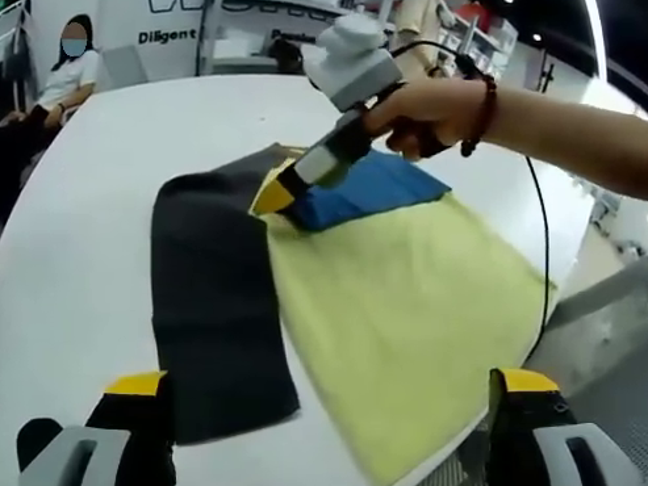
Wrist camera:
Which is the more faraway one, the blue sleeve at [372, 188] or the garment at [418, 318]?
I think the blue sleeve.
How far is it from the garment at [418, 318] over to the blue sleeve at [372, 188], in m?
It comes to 0.210 m.
camera to the surface at [393, 438] distance pls
In m, please.
Looks like 0.150 m.
Does the surface at [189, 448] or the surface at [287, 180] sit farther from the camera?
My answer is the surface at [287, 180].
does the camera sit more than 0.2 m from the surface at [304, 273]
Yes.
closer to camera: the surface at [471, 30] or the surface at [168, 275]?
The surface at [168, 275] is closer.
What depth does the camera see the surface at [259, 177] at, in m?
Around 0.337 m.
